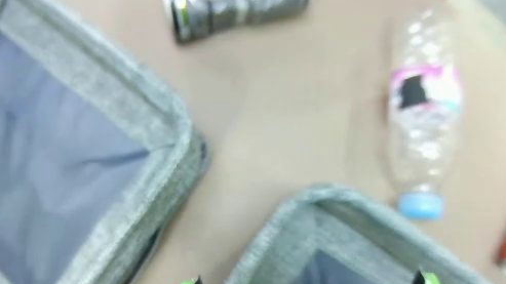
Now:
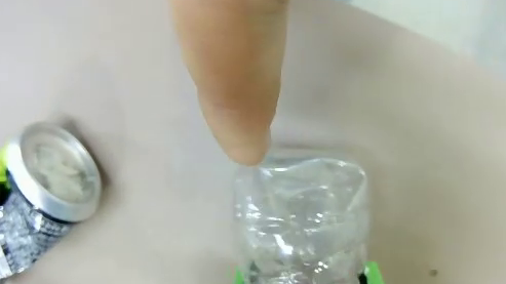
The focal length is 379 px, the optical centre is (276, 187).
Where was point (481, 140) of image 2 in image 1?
[477, 56]
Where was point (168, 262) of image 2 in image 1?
[328, 59]
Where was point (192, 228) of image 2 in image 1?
[347, 46]
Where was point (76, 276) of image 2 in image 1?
[257, 54]
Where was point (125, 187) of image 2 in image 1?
[314, 17]
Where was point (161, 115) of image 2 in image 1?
out of view
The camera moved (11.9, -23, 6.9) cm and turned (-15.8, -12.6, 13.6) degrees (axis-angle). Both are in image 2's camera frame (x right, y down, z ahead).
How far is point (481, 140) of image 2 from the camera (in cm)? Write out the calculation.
Match in image 1: (477, 56)
Lens distortion: too large to triangulate
Depth by eye ≈ 14.9 cm
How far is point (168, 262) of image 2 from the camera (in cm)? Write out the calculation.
Match in image 1: (328, 59)
Lens distortion: too large to triangulate
Depth by eye ≈ 17.4 cm
